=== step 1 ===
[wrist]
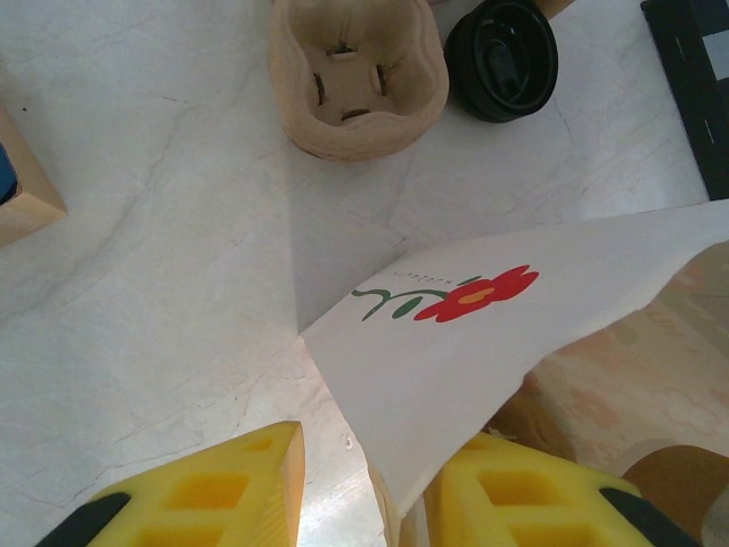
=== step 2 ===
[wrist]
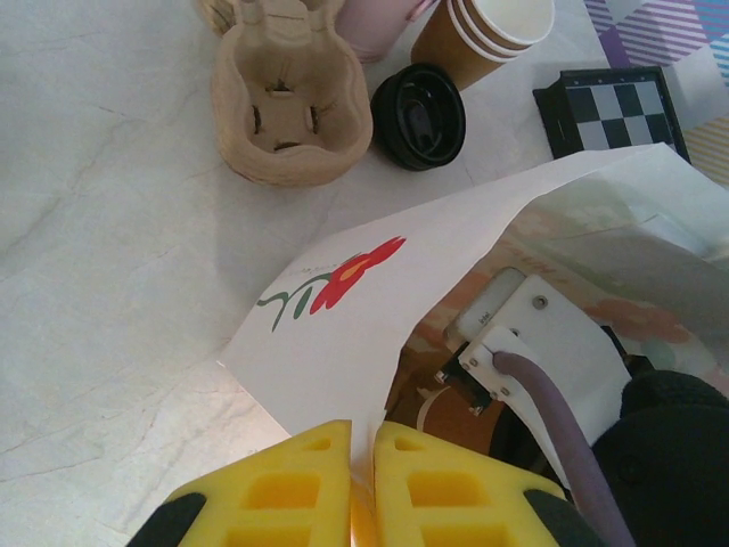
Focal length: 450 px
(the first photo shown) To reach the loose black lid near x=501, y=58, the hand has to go right.
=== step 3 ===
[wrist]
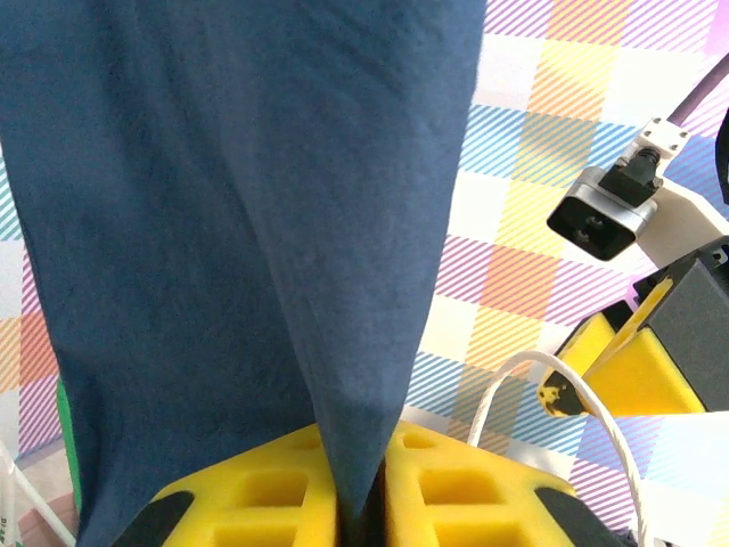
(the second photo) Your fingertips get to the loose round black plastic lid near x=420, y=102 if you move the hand 5.8 centimetres to the right, 3.5 centimetres up and 37.2 centimetres forward.
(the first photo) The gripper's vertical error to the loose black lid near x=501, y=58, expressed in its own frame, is 7.2 centimetres up.
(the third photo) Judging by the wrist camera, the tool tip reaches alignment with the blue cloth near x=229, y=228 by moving up.
